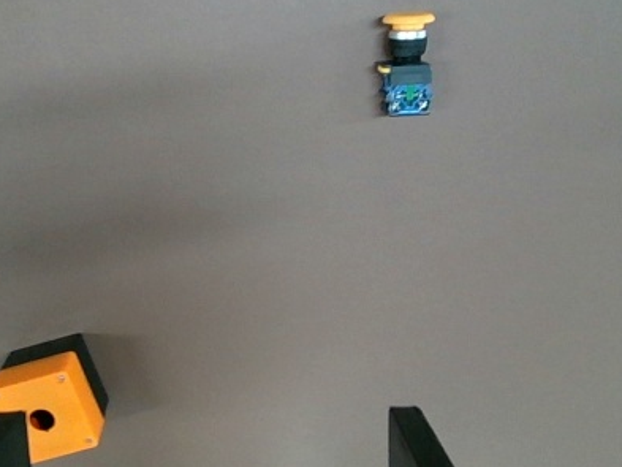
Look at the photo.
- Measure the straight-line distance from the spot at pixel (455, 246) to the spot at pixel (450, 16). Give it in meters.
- 0.197 m
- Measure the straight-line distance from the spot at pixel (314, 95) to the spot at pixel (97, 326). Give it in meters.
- 0.279 m
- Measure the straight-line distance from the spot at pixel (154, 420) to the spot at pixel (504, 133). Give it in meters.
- 0.410 m
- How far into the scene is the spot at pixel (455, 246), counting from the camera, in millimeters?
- 559 mm
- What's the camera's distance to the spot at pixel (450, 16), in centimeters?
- 48.6 cm
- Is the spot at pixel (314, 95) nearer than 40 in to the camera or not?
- yes
